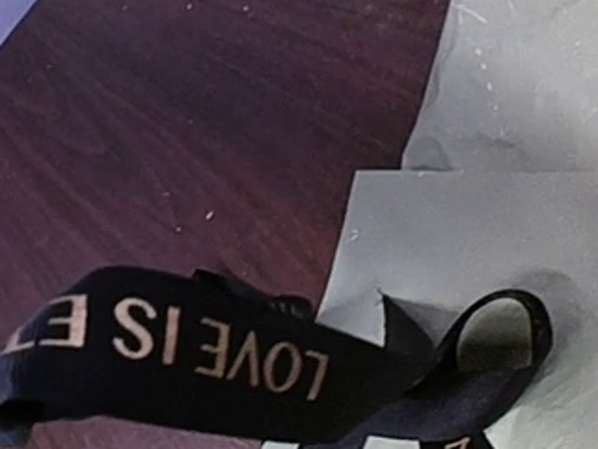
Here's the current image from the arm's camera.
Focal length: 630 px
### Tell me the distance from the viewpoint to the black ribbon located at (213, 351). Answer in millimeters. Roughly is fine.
I'd estimate 105 mm.

